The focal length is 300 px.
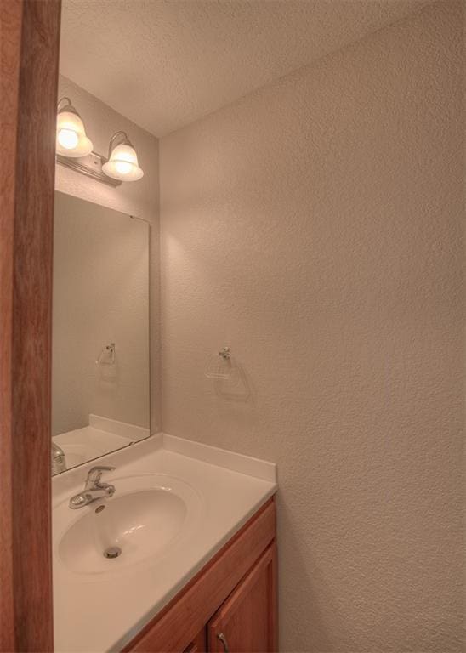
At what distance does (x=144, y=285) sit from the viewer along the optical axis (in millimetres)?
1481

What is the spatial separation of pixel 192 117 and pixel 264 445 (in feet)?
4.89

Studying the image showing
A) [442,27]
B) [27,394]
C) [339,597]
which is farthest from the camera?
[339,597]

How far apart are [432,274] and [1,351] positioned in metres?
1.07

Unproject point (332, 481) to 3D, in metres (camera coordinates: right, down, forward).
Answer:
(0.36, 0.56, 1.10)

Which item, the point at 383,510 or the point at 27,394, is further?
the point at 383,510

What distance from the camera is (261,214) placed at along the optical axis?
1235 millimetres

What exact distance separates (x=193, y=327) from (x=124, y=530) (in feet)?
2.74

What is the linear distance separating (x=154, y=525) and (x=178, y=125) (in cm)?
173

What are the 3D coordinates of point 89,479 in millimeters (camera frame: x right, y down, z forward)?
(-523, 558, 1110)

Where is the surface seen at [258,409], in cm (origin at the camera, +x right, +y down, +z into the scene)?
(11, 34, 126)

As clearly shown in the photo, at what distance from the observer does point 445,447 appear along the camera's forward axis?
0.92m

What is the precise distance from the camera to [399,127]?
97 cm

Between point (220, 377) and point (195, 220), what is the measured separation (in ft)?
2.42

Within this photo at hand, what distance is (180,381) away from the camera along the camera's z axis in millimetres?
1483

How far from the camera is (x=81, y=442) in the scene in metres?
1.21

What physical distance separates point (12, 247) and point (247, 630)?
1.32 meters

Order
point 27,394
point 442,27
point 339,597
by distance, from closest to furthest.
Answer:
point 27,394, point 442,27, point 339,597

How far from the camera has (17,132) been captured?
0.33 meters

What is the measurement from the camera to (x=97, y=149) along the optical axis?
1.26m

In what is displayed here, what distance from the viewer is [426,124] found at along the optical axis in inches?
36.8

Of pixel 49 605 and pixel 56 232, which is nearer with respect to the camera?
pixel 49 605

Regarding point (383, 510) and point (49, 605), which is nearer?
point (49, 605)
